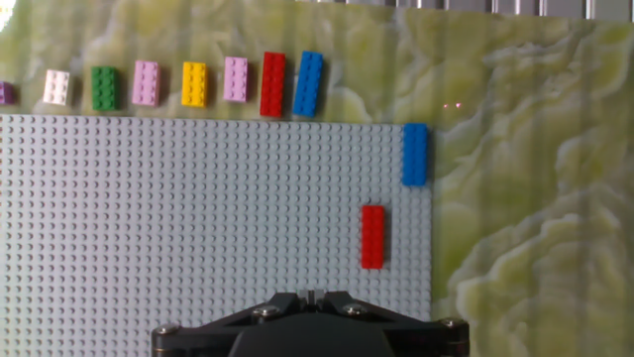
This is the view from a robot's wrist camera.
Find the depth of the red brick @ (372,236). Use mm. 340mm or so.
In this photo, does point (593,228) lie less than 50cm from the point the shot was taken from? Yes
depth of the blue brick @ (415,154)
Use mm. 341mm from the camera.
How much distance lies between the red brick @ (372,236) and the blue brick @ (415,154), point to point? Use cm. Somewhere around 7cm.
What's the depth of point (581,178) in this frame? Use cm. Around 36cm.
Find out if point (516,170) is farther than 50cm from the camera No
